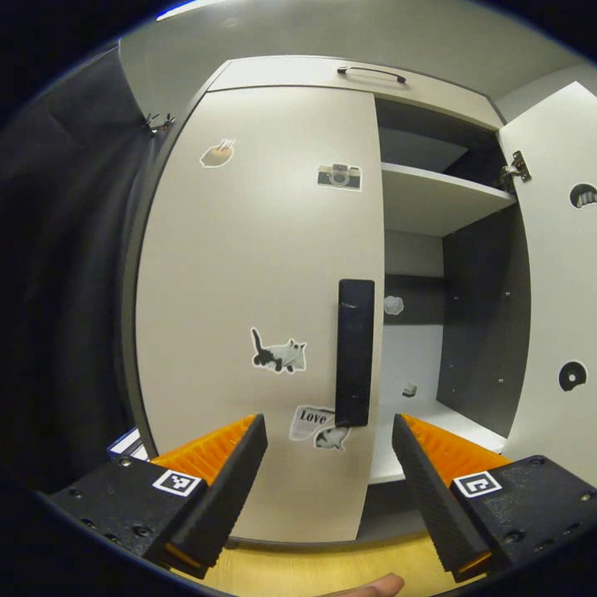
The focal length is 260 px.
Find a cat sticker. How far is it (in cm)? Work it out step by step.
Pixel: (283, 357)
Edge pixels: (254, 347), (305, 361)
Size in the image = sqrt((305 - 254)**2 + (361 - 347)**2) = 53 px
Real size ~ 4.7 cm
Distance from the camera = focal length * real size / size in the image = 260 * 4.7 / 53 = 23.1 cm
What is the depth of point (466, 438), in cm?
34.4
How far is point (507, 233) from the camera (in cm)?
33.8
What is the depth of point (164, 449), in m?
0.207
